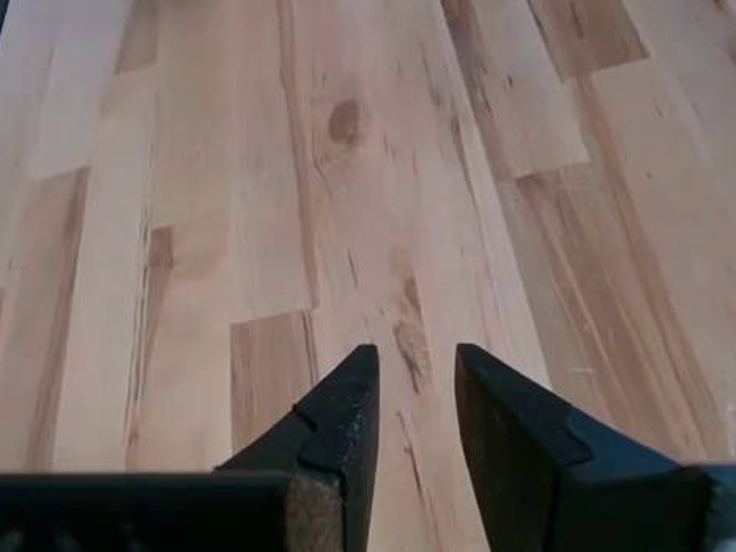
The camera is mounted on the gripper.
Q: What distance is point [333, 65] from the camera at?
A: 291 mm
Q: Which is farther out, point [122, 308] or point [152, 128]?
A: point [152, 128]
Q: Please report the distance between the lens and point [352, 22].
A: 301 mm
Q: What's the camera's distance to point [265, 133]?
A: 281 mm
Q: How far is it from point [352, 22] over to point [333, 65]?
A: 33 mm
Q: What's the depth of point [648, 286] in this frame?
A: 201 mm
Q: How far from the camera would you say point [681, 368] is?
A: 187 mm
